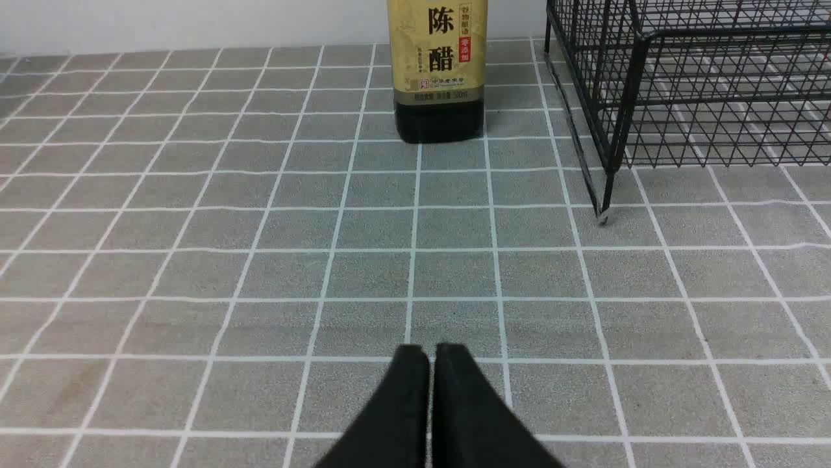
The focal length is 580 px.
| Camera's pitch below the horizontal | 42° |
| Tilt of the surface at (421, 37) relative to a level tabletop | 87° |
